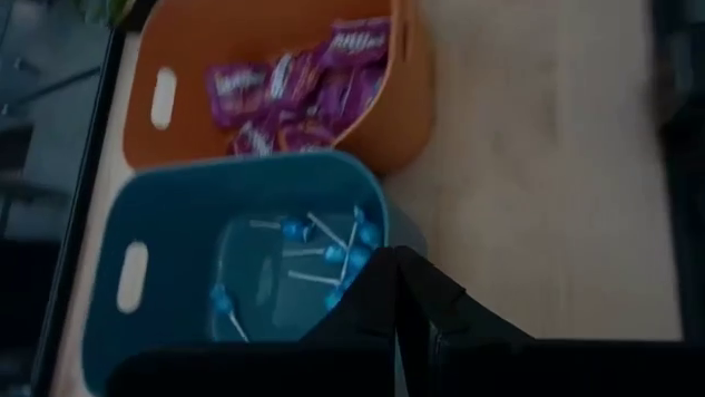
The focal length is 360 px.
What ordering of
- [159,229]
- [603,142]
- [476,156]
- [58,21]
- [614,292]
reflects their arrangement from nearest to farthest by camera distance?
[614,292], [603,142], [476,156], [159,229], [58,21]

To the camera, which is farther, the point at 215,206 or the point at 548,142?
the point at 215,206

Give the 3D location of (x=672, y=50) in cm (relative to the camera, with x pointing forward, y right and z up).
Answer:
(19.9, 17.9, 8.2)

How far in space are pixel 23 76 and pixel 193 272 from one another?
12.507ft

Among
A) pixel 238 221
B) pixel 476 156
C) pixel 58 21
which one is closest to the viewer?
pixel 476 156

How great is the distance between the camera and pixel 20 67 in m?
3.055

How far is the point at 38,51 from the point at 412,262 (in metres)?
4.049

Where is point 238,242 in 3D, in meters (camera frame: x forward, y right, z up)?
(0.397, -0.125, -0.048)

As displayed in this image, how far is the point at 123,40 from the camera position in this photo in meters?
0.639

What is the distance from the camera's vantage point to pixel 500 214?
0.270 metres

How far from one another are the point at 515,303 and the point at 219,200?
0.287 metres

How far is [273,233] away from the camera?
37.5 cm

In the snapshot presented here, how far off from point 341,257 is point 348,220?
0.035 metres

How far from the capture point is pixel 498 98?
0.289 m

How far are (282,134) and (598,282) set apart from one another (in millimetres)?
302

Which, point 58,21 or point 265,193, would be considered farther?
point 58,21

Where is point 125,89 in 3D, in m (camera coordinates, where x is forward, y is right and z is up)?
(0.602, -0.381, 0.182)

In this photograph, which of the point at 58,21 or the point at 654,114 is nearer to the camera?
the point at 654,114

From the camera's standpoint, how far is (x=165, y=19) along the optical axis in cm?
36.4

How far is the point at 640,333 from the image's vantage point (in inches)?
8.46

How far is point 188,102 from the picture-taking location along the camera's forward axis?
40.2cm

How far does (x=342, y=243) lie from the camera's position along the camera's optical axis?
0.330 meters

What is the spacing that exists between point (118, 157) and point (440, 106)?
1.686 ft
